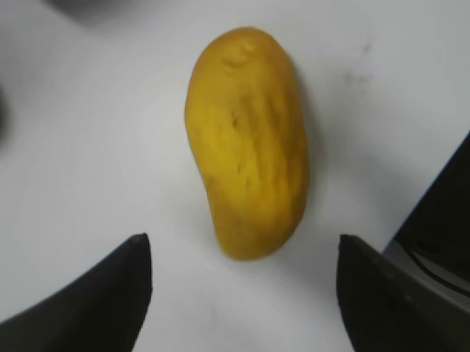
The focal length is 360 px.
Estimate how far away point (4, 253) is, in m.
0.227
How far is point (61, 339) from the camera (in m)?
0.064
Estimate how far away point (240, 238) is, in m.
0.170
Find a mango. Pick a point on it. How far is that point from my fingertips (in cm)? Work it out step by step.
Where the fingertips would meet: pixel (243, 263), depth ≈ 12.0 cm
Mango: pixel (249, 140), depth ≈ 15.8 cm
Ahead = object depth − fingertip depth = 15.8 − 12.0 = 3.8 cm
Right of the fingertips ≈ 0.3 cm
Down from the fingertips ≈ -4.4 cm
Total distance = √(ahead² + right² + down²) = √(3.8² + 0.3² + (-4.4)²) = 5.8 cm
